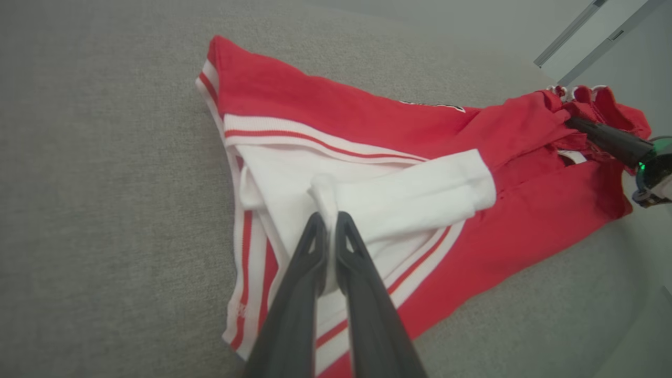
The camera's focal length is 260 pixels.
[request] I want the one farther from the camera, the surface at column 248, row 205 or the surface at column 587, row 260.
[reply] the surface at column 587, row 260
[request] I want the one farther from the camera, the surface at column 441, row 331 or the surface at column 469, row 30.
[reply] the surface at column 469, row 30
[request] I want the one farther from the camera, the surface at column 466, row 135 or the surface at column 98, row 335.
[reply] the surface at column 466, row 135
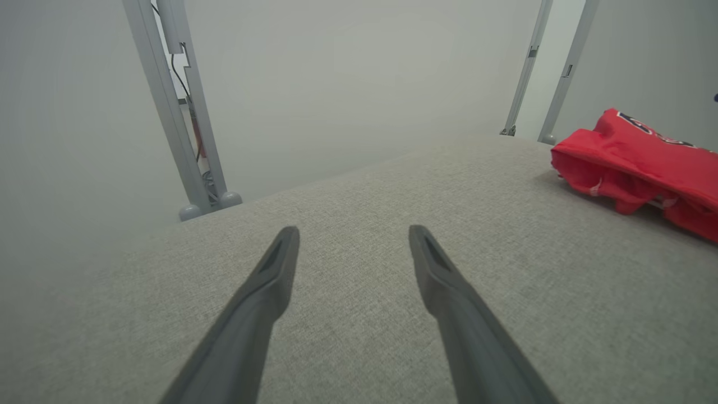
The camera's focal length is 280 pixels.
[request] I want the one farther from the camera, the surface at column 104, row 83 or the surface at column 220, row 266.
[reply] the surface at column 104, row 83
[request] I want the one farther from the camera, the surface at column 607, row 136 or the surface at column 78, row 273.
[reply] the surface at column 607, row 136
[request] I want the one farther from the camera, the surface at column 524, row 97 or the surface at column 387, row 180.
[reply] the surface at column 524, row 97
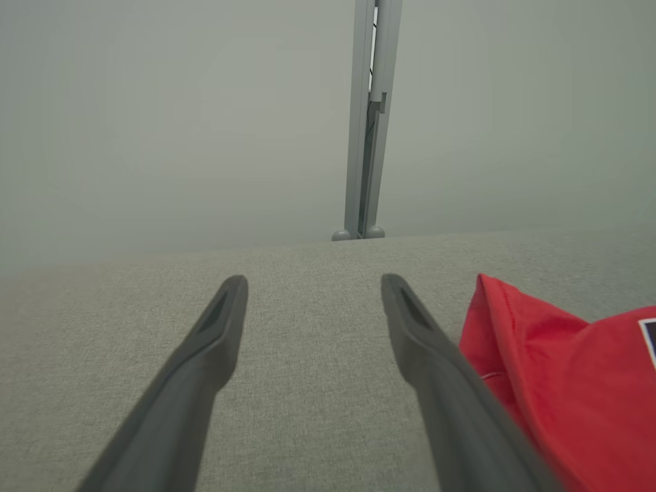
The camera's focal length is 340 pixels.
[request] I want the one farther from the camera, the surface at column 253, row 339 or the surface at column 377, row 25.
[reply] the surface at column 377, row 25
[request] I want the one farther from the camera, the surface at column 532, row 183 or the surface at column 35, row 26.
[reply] the surface at column 532, row 183
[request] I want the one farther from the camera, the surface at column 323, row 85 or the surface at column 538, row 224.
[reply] the surface at column 538, row 224
